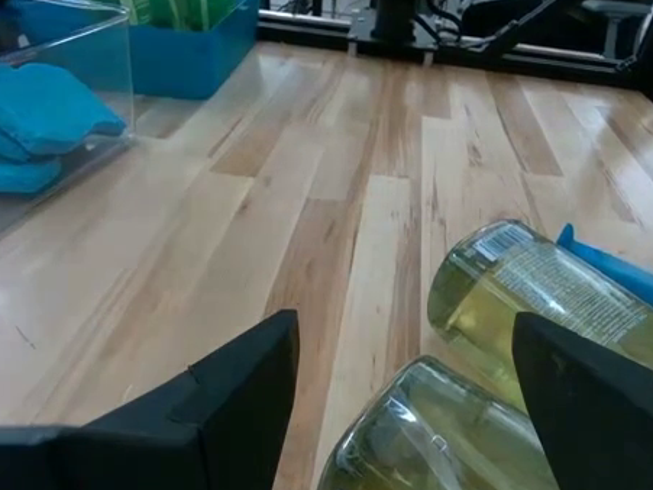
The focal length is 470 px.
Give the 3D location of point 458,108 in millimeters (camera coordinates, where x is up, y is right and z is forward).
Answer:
(162, 157, 545)

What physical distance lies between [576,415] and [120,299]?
0.834ft

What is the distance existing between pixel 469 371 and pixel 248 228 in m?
0.178

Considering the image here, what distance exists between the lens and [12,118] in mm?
321

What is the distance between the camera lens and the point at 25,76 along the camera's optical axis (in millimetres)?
324

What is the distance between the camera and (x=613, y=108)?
1.929 feet

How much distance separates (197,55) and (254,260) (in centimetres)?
27.6

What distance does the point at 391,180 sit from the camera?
0.398 meters

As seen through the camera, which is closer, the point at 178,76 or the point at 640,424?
the point at 640,424

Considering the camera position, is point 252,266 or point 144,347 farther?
point 252,266

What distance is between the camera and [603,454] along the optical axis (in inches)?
2.71

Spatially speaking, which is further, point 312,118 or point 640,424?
point 312,118

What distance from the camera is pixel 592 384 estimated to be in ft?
0.235

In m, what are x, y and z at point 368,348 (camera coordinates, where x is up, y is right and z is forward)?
(-0.056, 0.023, 0.253)

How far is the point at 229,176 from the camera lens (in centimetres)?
38.9

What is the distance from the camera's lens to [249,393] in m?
0.072

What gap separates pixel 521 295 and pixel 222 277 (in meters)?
0.177
